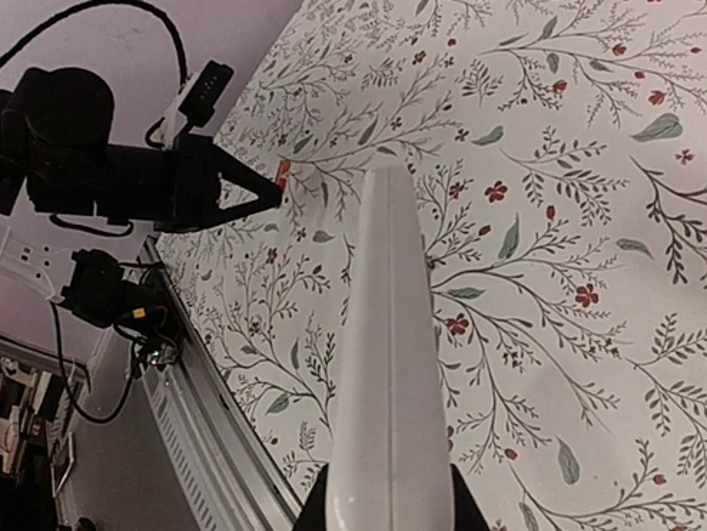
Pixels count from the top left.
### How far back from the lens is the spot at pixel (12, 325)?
About 72.9 cm.

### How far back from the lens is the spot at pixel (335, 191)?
About 46.1 cm.

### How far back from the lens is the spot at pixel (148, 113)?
About 73.6 cm.

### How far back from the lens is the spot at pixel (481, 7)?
About 40.9 cm.

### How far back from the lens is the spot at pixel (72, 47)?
About 62.8 cm.

